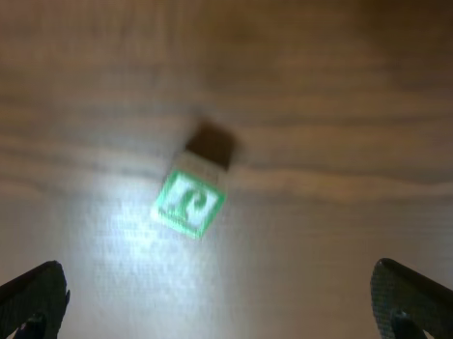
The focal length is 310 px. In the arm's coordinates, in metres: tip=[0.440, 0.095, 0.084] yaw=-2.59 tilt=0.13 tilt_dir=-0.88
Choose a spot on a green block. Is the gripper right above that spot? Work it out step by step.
Green block: at (189, 201)
Where the gripper would land: (216, 202)
Offset right in the picture ~ -0.013 m
Offset up in the picture ~ 0.001 m
Picture right, in the arm's axes = (cos(yaw), sin(yaw)) = (cos(-2.59), sin(-2.59)) = (-0.852, -0.524)
Picture up, in the arm's axes = (-sin(yaw), cos(yaw)) = (0.524, -0.852)
Move = offset right * picture right + offset up * picture up = -0.013 * (-0.852, -0.524) + 0.001 * (0.524, -0.852) = (0.012, 0.006) m
New position = tip + move = (0.440, 0.095) + (0.012, 0.006) = (0.452, 0.101) m
Length of the move = sqrt(0.012**2 + 0.006**2) = 0.013 m
Lined up (within 0.02 m)? 0.013 < 0.02, so yes
